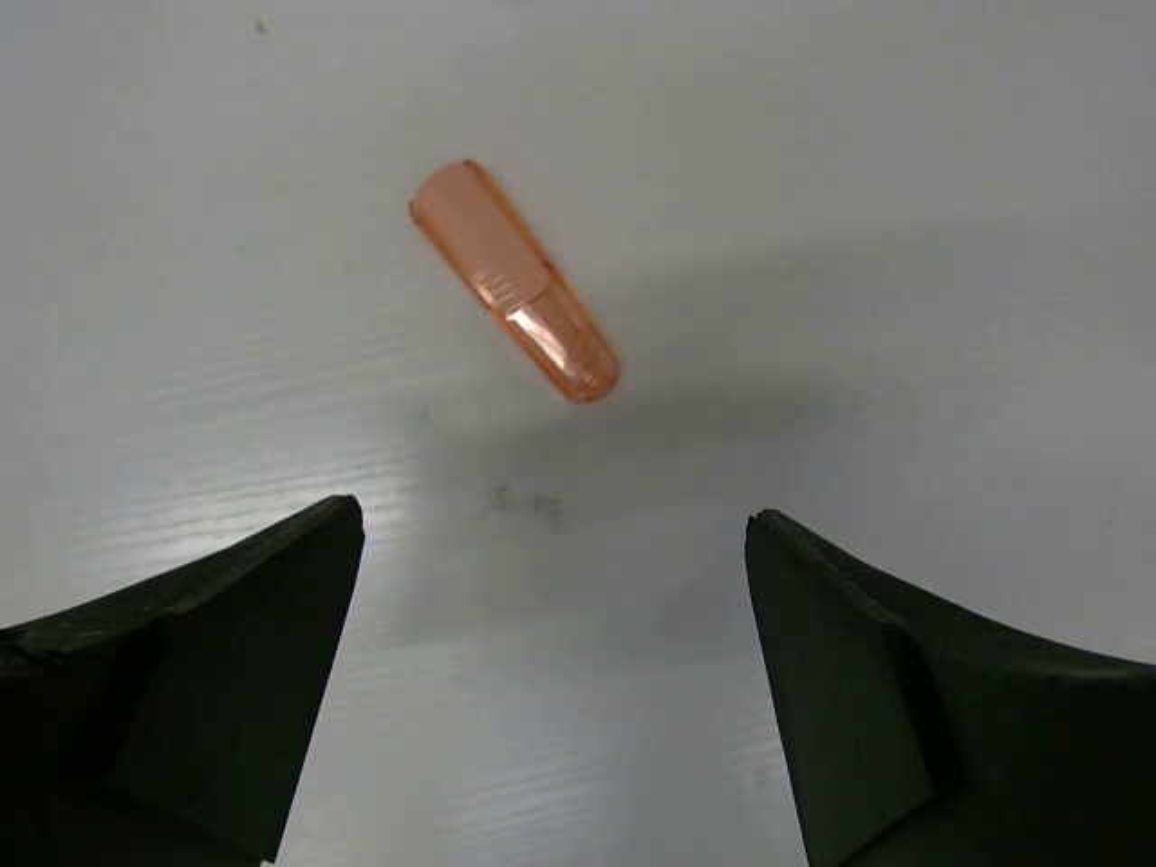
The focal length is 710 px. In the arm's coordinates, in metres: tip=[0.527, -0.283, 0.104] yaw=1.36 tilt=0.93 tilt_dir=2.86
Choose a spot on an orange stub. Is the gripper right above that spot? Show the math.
Orange stub: pixel (515, 307)
Going straight down, the gripper lands at: (536, 501)
Gap right in the picture ≈ -0.008 m
Gap up in the picture ≈ 0.061 m
Picture right, in the arm's axes = (cos(yaw), sin(yaw)) = (cos(1.36), sin(1.36)) = (0.209, 0.978)
Picture up, in the arm's axes = (-sin(yaw), cos(yaw)) = (-0.978, 0.209)
Move = gap right × picture right + gap up × picture up = -0.008 × (0.209, 0.978) + 0.061 × (-0.978, 0.209) = (-0.061, 0.005) m
Goal = tip + move = (0.527, -0.283) + (-0.061, 0.005) = (0.466, -0.278) m
Length of the move = √((-0.061)² + 0.005²) = 0.061 m
Lined up (within 0.02 m)? 0.061 ≥ 0.02, so no
